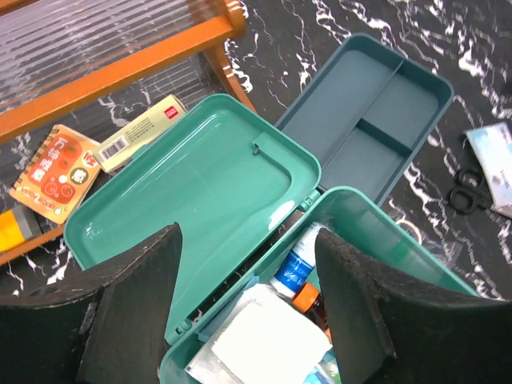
Which direction, right or left from the camera's perspective, does the orange-capped brown bottle at (309, 298) travel if someone pushes it directly toward the booklet at (54, 170)? Answer: left
If the booklet at (54, 170) had been mistakenly moved to exactly where the blue-labelled white bottle at (298, 264) is, which way would it need to go back in the image, right or left? Answer: left
Nudging the orange-capped brown bottle at (309, 298) sideways with fingers on its right side in the camera's view: away from the gripper or toward the gripper? Answer: toward the gripper
